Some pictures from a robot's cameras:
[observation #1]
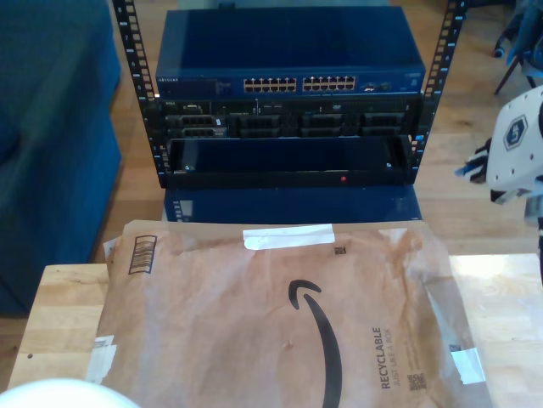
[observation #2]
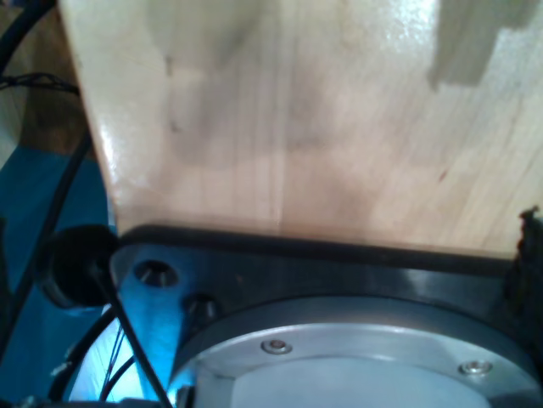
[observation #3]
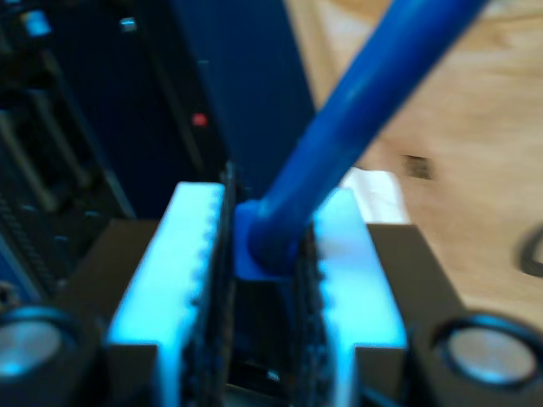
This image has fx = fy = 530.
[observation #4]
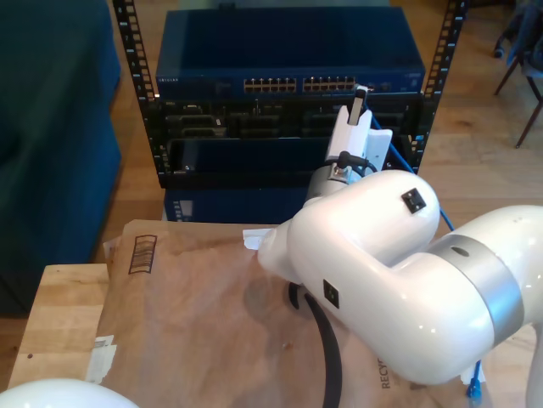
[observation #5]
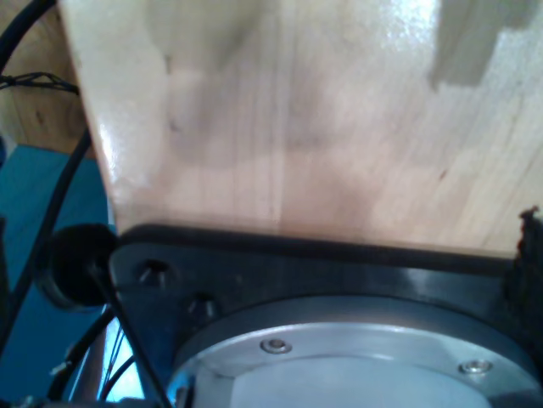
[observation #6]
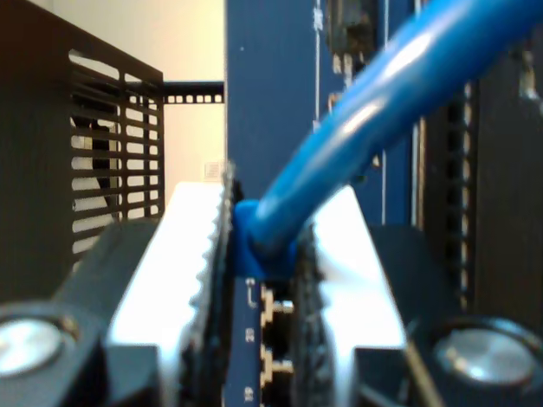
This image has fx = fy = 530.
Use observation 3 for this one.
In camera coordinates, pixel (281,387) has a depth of 62.7 centimetres.
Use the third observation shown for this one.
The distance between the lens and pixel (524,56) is 27.3 centimetres.
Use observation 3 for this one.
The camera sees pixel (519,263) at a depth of 37.5 centimetres.
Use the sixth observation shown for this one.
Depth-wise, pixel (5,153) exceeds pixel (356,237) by 24.7 centimetres.
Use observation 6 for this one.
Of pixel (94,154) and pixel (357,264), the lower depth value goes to pixel (357,264).
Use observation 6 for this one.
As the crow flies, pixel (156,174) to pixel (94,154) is 19.4 centimetres.
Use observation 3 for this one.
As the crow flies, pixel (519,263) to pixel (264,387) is 37.5 centimetres.
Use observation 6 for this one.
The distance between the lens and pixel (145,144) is 59.8 centimetres.
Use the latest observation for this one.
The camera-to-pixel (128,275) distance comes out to 7.9 centimetres.
